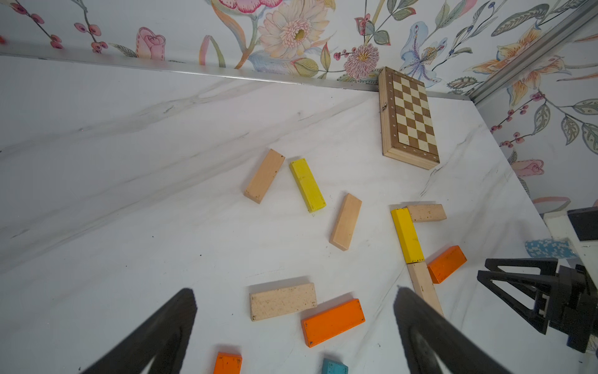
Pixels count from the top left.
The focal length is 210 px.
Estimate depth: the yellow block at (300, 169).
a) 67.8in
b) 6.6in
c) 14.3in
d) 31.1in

c)

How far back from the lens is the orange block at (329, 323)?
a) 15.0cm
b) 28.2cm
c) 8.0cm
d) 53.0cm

b)

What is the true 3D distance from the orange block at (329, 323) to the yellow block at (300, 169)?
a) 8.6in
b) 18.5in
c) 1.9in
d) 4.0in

a)

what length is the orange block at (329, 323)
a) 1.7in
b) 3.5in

b)

